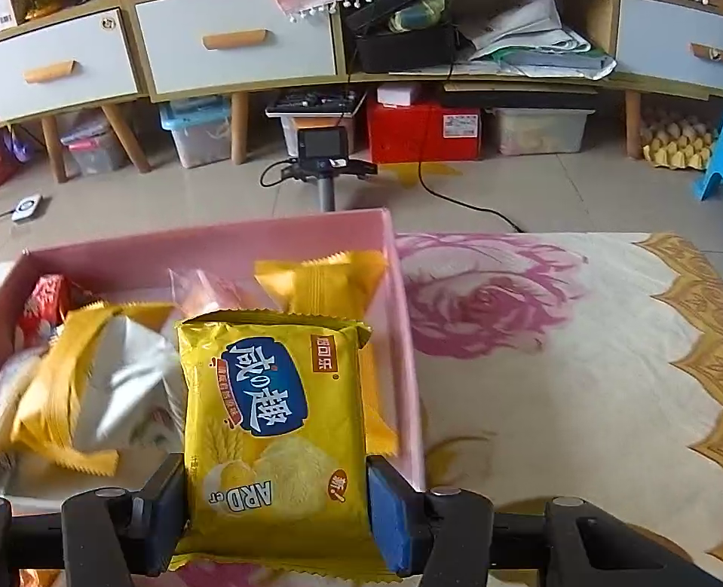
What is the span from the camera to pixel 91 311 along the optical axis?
0.280 meters

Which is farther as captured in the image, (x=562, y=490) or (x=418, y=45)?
(x=418, y=45)

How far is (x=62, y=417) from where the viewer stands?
0.760 ft

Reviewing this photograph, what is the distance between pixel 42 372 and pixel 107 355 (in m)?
0.040

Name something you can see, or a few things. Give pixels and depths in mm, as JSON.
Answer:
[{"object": "pink box", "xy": [203, 243], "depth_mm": 342}, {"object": "yellow biscuit packet", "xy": [274, 420], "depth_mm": 129}]

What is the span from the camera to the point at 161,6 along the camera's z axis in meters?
0.901

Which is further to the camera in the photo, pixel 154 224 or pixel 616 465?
pixel 154 224

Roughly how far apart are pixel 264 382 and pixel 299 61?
98.5 cm

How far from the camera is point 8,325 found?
308mm

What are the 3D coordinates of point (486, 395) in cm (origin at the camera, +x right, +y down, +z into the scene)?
(6.7, 5.2, 28.7)

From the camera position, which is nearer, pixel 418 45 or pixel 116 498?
pixel 116 498

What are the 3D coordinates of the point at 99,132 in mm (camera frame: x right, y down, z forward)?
(-570, -372, 1119)

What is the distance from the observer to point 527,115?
108.8 cm

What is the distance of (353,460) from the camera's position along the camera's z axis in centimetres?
12.8

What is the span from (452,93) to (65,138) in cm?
85.9

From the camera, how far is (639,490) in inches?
9.33

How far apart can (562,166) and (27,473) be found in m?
1.125

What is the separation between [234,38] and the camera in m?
0.950
